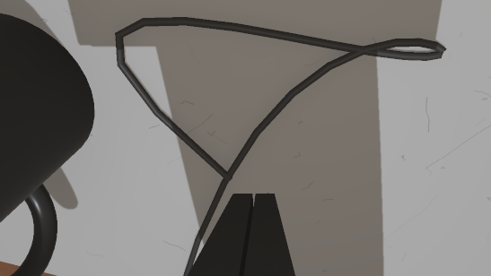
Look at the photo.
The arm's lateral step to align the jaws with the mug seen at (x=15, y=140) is 84 millimeters to the left.
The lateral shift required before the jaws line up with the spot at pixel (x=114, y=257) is 94 millimeters to the left.
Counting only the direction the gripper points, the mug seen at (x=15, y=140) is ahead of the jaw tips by 21 millimeters.
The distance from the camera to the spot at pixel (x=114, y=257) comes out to 218 millimeters.
